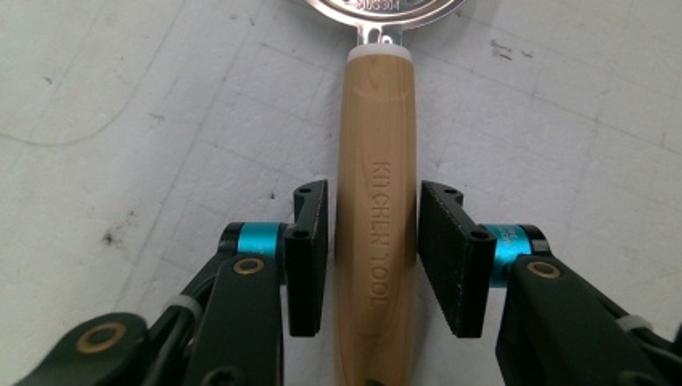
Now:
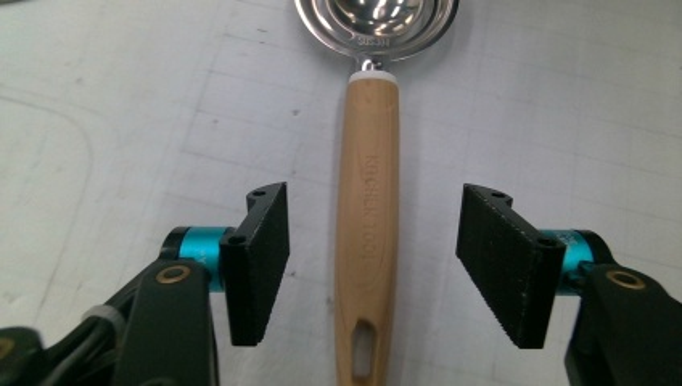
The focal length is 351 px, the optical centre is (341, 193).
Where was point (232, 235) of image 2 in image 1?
on the gripper
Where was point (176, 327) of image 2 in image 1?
on the gripper
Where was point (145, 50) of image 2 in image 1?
out of view
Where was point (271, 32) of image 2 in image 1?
out of view
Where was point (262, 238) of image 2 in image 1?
on the gripper
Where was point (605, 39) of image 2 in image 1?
out of view
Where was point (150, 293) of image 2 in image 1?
on the gripper
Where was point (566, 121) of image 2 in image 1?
out of view
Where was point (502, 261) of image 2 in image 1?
on the gripper
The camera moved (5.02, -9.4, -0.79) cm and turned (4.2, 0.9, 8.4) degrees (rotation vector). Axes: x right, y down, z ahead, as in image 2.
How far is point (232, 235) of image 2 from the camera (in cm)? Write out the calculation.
Same point in image 1: it moves with the camera, so can't triangulate
Depth by eye ~ 7.3 cm
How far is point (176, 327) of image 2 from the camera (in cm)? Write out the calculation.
Same point in image 1: it moves with the camera, so can't triangulate
Depth by eye ~ 5.3 cm
